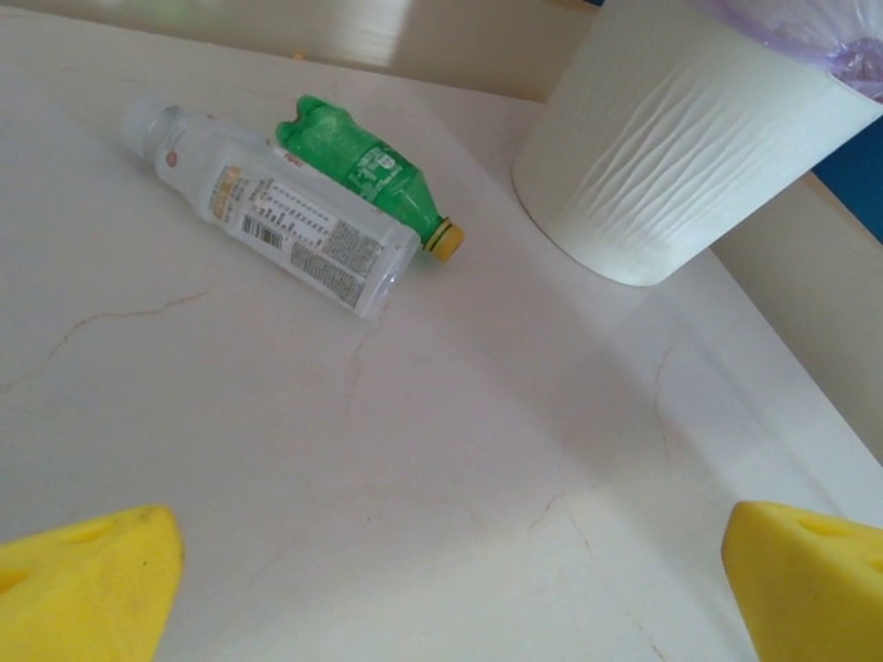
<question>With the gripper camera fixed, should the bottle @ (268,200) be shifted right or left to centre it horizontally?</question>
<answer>right</answer>
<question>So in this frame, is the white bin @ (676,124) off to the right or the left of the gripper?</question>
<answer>right</answer>
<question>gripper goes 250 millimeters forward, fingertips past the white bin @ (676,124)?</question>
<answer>no</answer>
